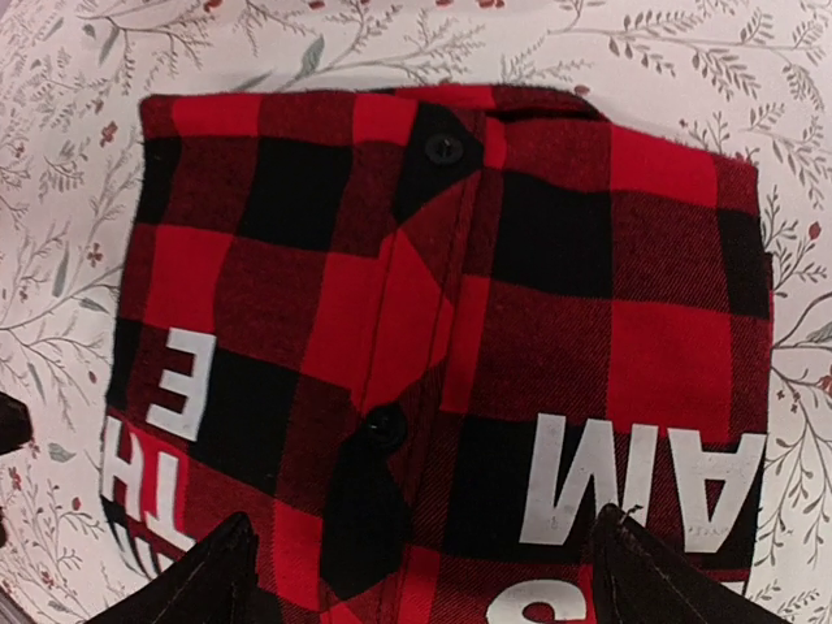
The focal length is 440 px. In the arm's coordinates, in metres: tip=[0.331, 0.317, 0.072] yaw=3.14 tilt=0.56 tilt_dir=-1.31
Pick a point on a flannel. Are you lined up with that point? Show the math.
Flannel: pixel (432, 324)
Spot straight below the gripper: (434, 512)
Gap right in the image ≈ 0.000 m
Gap up in the image ≈ 0.051 m
Image right, in the arm's axes = (cos(yaw), sin(yaw)) = (cos(3.14), sin(3.14)) = (-1.000, 0.002)
Image up, in the arm's axes = (-sin(yaw), cos(yaw)) = (-0.002, -1.000)
Move = gap right * image right + gap up * image up = 0.000 * (-1.000, 0.002) + 0.051 * (-0.002, -1.000) = (0.000, -0.051) m
New position = tip + move = (0.331, 0.317) + (0.000, -0.051) = (0.331, 0.266) m
Length of the move = sqrt(0.000^2 + (-0.051)^2) = 0.051 m
Lined up (within 0.02 m)? 0.051 >= 0.02, so no
